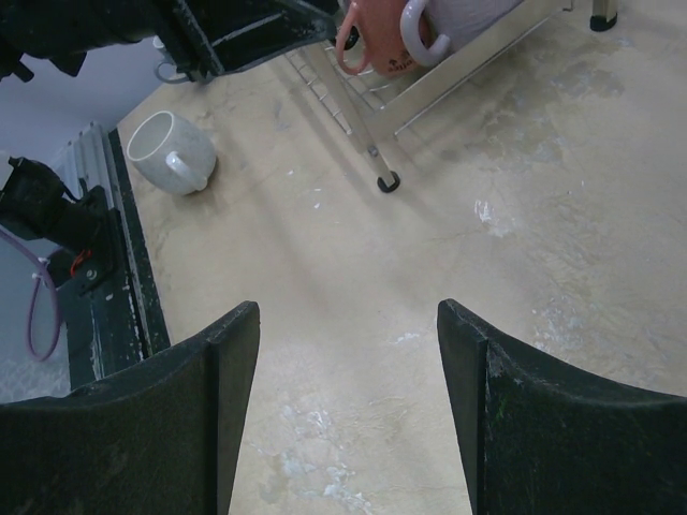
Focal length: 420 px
If I put my fingers on the left side of the mug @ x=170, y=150, from the camera's view, are they between the mug and the cup? Format: JSON
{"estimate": "no"}

If every pixel's y is replaced by the image height minus y, which side of the cup does the mug land on, left or right? Format: JSON
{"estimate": "left"}

